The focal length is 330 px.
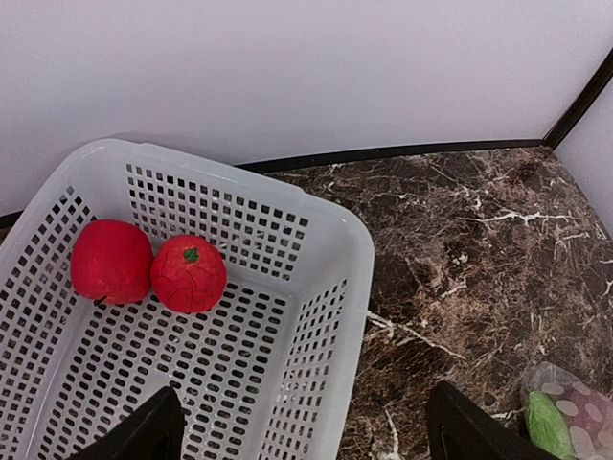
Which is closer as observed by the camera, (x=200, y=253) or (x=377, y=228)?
(x=200, y=253)

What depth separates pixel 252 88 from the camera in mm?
321

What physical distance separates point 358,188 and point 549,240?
332 mm

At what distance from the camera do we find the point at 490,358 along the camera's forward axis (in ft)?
0.995

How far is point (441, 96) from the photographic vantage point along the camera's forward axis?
0.416 metres

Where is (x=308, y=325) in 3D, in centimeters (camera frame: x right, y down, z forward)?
(0.8, 7.5, 25.5)

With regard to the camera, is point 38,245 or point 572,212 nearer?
point 38,245

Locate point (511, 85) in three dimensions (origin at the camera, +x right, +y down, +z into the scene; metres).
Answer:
(0.358, -0.244, 0.433)

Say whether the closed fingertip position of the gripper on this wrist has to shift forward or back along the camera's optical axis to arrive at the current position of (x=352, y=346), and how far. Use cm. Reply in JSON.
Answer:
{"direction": "forward", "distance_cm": 9.7}

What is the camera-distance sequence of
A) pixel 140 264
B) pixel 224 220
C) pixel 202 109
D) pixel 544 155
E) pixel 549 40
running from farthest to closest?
1. pixel 544 155
2. pixel 549 40
3. pixel 202 109
4. pixel 224 220
5. pixel 140 264

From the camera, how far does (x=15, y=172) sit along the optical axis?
0.898 ft

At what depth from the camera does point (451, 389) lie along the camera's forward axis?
0.082m

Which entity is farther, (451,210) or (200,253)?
(451,210)

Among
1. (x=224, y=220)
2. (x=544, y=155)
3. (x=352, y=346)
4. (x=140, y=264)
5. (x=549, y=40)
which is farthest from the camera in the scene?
(x=544, y=155)

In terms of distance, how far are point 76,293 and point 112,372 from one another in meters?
0.080

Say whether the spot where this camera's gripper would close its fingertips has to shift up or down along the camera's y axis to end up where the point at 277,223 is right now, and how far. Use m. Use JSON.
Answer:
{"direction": "up", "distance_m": 0.060}

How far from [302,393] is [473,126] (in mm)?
515

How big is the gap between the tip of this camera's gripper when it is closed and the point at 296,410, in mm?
129

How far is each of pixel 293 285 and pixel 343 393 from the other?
0.136m

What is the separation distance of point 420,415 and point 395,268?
0.517ft

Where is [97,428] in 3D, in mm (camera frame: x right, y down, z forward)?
(-173, 169, 210)

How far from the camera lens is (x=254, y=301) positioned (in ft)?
0.973

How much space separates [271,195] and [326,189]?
0.160 metres

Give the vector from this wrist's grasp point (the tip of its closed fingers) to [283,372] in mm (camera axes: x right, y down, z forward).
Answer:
(-14, 62, 161)

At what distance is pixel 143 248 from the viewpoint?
0.246 metres

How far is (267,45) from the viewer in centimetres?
28.3

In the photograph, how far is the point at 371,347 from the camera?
29.6 centimetres
